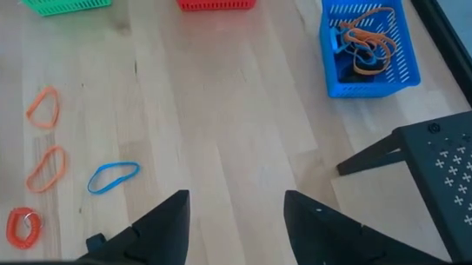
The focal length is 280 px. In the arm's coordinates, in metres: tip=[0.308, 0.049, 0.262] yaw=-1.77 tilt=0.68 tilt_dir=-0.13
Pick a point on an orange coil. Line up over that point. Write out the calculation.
Orange coil: at (21, 212)
Spot straight below the gripper: (233, 235)
Gap right in the picture ≈ -0.291 m
Gap up in the picture ≈ 0.027 m
Picture right, in the arm's axes = (cos(yaw), sin(yaw)) = (cos(-1.77), sin(-1.77)) = (-0.198, -0.980)
Picture up, in the arm's axes = (-sin(yaw), cos(yaw)) = (0.980, -0.198)
Move = gap right × picture right + gap up × picture up = -0.291 × (-0.198, -0.980) + 0.027 × (0.980, -0.198) = (0.084, 0.280) m
Goal = tip + move = (0.308, 0.049) + (0.084, 0.280) = (0.392, 0.329) m
Length of the move = √(0.084² + 0.280²) = 0.292 m
Lined up already (within 0.02 m)? 0.292 ≥ 0.02, so no
